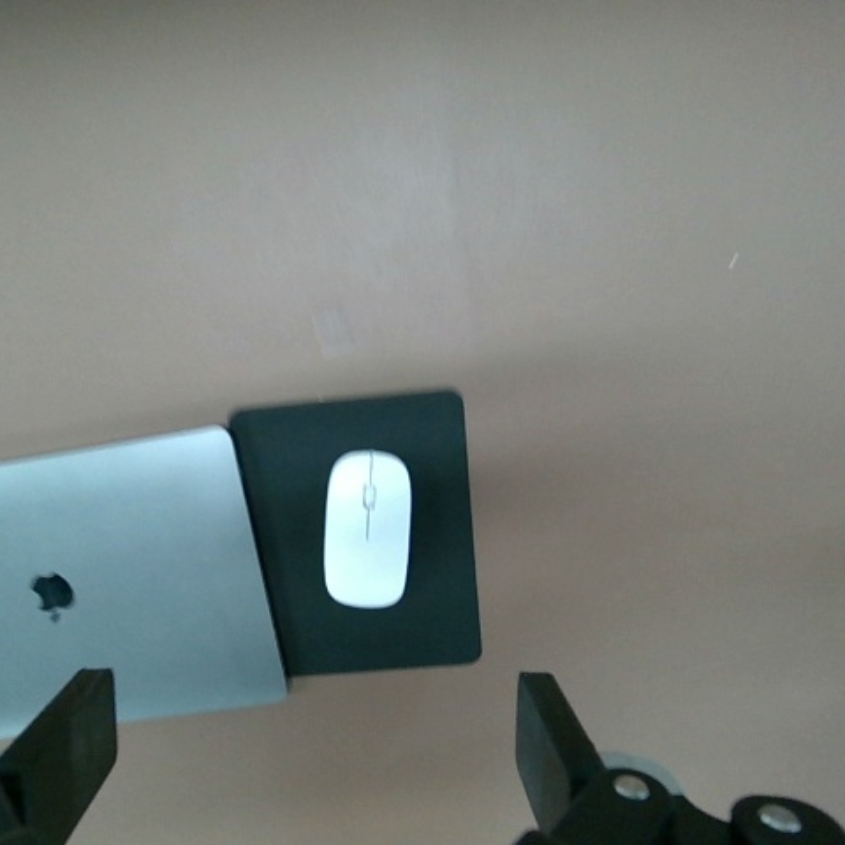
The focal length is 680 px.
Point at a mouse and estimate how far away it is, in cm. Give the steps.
Position in the image: (368, 483)
Endpoints: (367, 449), (367, 608)
Span in pixels = 608 - 449 = 159 px
True span ≈ 11.5 cm
Depth = focal length × true span / span in pixels = 680 × 11.5 / 159 = 49.2 cm
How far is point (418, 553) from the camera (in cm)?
48.6
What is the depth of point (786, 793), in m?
0.52
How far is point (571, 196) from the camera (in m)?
0.43
